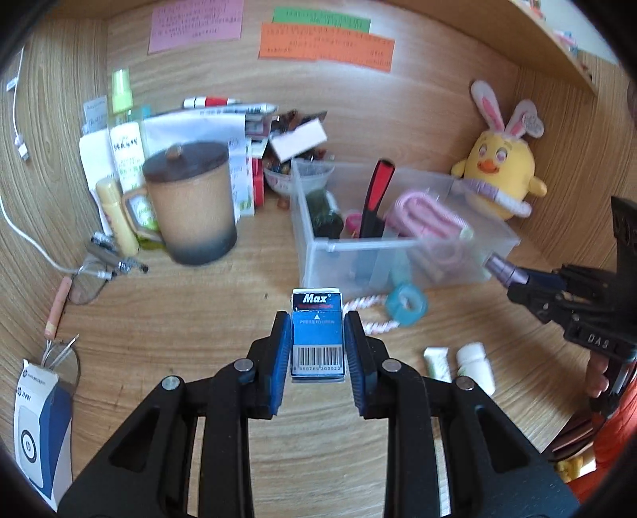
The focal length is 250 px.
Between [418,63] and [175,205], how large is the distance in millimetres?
426

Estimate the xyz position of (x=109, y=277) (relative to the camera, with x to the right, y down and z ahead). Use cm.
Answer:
(-24.3, 2.2, 20.8)

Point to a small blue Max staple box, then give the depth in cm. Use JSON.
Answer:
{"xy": [317, 339], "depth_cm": 11.2}

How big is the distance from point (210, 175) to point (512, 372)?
35.4 cm

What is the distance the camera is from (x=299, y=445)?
13.3 cm

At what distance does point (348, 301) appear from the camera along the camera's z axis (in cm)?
23.7

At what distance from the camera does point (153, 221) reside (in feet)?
0.762

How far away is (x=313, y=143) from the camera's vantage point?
308 millimetres

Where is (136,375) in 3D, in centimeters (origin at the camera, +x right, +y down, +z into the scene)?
(-15.4, 10.0, 14.7)

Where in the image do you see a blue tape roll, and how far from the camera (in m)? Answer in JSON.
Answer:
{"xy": [406, 305], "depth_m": 0.224}

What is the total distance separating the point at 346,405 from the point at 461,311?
164mm

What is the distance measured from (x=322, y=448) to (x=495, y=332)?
0.218 m

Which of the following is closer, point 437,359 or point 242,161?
point 437,359

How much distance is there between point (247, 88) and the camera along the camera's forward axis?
11.56 inches

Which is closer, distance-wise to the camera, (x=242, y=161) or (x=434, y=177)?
(x=242, y=161)

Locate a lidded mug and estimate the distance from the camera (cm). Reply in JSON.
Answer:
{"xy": [191, 207], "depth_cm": 19.6}

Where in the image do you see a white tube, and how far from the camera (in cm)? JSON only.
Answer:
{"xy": [436, 361], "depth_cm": 17.9}

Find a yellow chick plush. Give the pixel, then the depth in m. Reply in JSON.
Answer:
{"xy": [502, 175], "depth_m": 0.321}

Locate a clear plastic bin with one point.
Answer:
(398, 255)

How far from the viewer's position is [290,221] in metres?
0.321

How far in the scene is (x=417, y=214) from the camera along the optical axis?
0.942 ft

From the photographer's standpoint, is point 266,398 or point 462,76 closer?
point 266,398

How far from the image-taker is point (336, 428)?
14.5 centimetres
